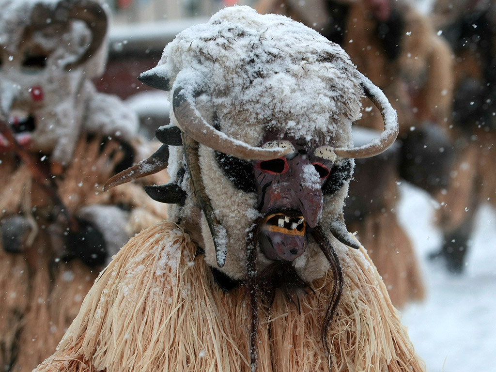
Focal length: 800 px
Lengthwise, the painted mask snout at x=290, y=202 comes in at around 6.8 inches.
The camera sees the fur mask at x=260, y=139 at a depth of 47.0 inches.
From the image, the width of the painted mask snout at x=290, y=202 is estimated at 3.8 inches.
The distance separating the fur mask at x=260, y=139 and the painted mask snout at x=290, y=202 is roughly 4.1 inches.
